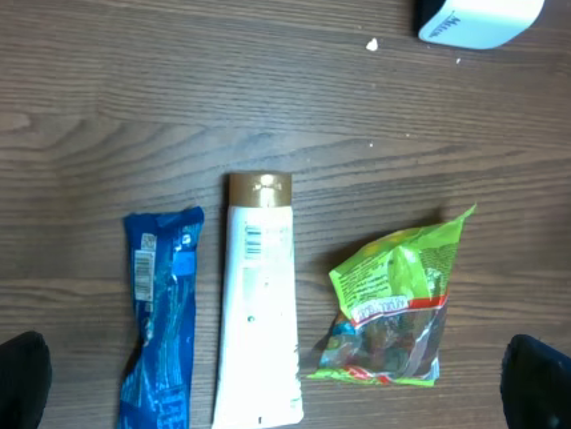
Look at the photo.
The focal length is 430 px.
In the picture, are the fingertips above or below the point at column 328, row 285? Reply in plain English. In the picture, the fingertips are below the point at column 328, row 285.
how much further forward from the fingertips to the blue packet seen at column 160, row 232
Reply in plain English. Counting only the direction the gripper points, the blue packet seen at column 160, row 232 is ahead of the jaw tips by 20.8 cm.
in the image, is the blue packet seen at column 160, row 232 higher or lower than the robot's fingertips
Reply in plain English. In the image, the blue packet seen at column 160, row 232 appears higher than the robot's fingertips.
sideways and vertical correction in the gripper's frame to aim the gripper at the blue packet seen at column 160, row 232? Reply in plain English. The sideways and vertical offset from the gripper's axis to the blue packet seen at column 160, row 232 is 8.2 cm to the left and 8.7 cm down.
